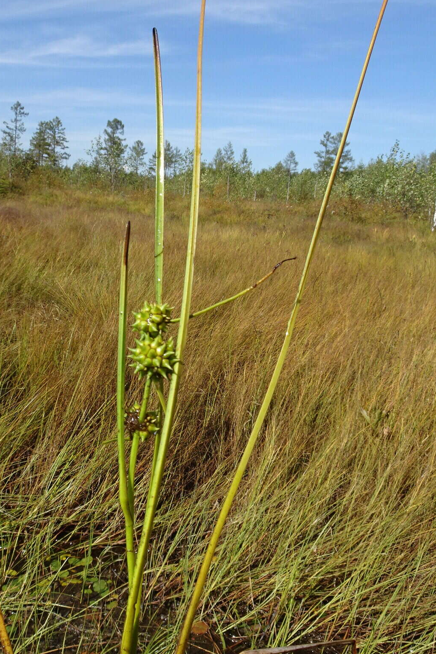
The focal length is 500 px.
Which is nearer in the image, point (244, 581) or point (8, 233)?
point (244, 581)

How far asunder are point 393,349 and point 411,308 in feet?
3.67

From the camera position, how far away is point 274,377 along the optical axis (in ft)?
2.21

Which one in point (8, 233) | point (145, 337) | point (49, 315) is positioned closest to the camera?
point (145, 337)

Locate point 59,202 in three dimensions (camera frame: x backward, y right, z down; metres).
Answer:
(-16.40, -5.14, -4.01)

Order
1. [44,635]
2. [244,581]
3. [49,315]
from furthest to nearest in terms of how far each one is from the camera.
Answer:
[49,315]
[244,581]
[44,635]

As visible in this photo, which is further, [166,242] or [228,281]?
[166,242]

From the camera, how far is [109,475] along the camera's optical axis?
1.91 meters

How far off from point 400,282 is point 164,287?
2875 millimetres

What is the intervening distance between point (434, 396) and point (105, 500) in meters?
1.55

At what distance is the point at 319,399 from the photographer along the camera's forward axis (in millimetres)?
2372

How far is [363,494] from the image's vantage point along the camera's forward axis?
180 centimetres

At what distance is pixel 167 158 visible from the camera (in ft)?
99.6

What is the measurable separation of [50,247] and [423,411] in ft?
12.4

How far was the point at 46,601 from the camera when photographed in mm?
1434

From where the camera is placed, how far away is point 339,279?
5.00 meters

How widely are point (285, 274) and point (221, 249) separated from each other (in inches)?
68.1

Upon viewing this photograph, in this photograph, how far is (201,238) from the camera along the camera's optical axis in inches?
271

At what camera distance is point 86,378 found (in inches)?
86.3

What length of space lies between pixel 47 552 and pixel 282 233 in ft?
26.4

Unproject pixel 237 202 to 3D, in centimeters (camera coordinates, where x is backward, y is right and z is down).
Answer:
(-2297, 84, -555)

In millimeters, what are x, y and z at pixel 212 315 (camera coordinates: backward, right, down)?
(-3134, -36, -68)
